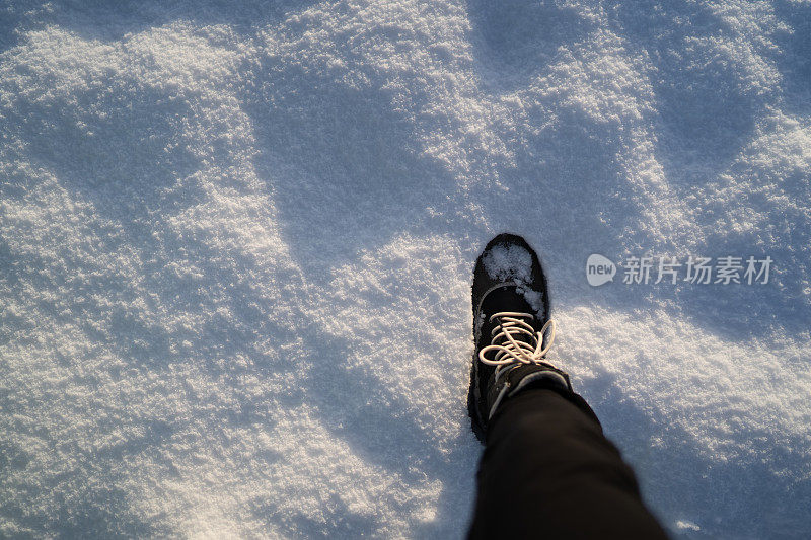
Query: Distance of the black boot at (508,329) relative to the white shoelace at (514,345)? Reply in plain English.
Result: From the white shoelace at (514,345) to the black boot at (508,329) it is 0.031 meters.
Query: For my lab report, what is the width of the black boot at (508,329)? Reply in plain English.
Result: The span of the black boot at (508,329) from edge to edge is 0.114 meters.
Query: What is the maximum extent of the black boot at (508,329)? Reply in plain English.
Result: The longest side of the black boot at (508,329) is approximately 0.298 meters.
